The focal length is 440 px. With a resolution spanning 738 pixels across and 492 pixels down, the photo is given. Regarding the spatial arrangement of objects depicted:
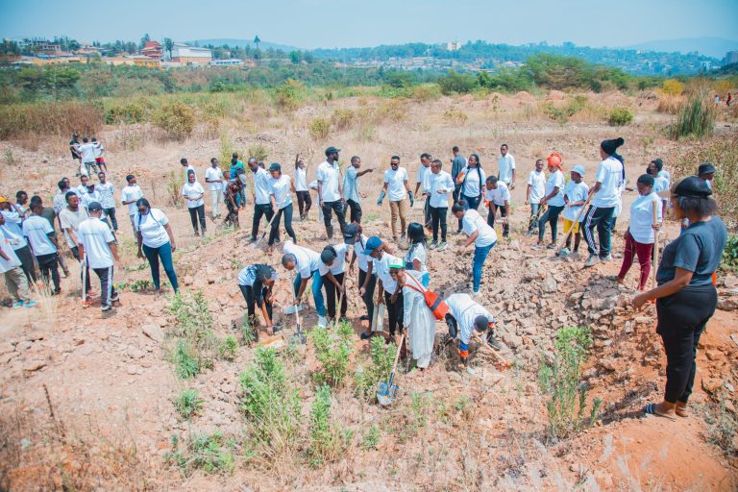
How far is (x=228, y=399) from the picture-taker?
471 cm

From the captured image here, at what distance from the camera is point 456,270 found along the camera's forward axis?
736cm

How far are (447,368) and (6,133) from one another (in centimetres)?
2068

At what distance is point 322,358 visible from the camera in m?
4.78

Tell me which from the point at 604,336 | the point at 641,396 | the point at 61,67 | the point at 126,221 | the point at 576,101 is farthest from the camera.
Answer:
the point at 61,67

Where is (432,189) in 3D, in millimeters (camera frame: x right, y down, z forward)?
(1106, -973, 7559)

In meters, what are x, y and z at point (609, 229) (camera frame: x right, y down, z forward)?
(3.30, -0.23, 5.98)

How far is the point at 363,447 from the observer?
3982 mm

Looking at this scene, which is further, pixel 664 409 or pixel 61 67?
pixel 61 67

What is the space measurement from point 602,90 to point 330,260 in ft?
118

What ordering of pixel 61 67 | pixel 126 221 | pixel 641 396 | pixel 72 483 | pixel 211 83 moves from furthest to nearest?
pixel 211 83
pixel 61 67
pixel 126 221
pixel 641 396
pixel 72 483

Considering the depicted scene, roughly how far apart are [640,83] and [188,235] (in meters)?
41.2

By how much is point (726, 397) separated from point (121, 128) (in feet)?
71.3

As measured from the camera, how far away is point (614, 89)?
31.8 metres

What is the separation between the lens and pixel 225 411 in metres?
4.54

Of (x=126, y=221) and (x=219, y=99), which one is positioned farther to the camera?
(x=219, y=99)

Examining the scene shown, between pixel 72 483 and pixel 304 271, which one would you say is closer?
pixel 72 483

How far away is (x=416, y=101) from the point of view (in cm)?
2739

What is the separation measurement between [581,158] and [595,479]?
586 inches

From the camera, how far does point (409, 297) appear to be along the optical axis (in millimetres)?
5016

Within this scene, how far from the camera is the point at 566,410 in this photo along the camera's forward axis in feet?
12.5

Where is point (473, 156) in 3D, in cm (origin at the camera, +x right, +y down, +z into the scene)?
(195, -168, 817)

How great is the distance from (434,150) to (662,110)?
1367cm
